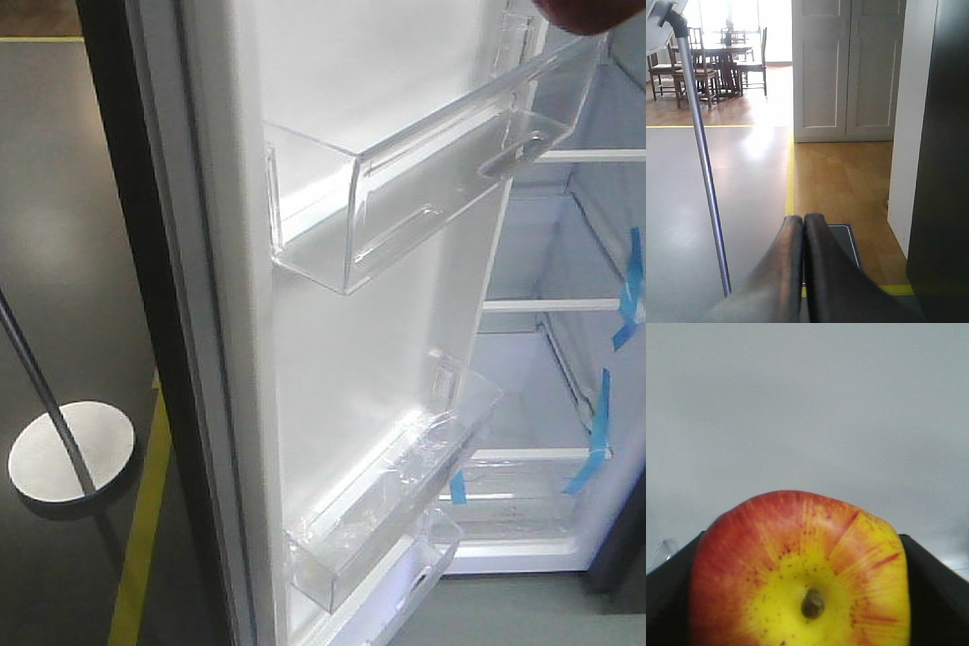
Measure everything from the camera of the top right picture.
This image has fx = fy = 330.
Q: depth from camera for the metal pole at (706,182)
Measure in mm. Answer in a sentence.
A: The camera's distance to the metal pole at (706,182) comes out to 893 mm.
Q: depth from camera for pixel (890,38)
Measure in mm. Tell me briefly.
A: The camera's distance to pixel (890,38) comes out to 2433 mm.
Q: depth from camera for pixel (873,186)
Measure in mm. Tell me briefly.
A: The camera's distance to pixel (873,186) comes out to 2065 mm.
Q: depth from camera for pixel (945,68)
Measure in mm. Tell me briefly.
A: The camera's distance to pixel (945,68) comes out to 949 mm.
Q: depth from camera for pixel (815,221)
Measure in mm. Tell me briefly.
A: The camera's distance to pixel (815,221) comes out to 112 mm.
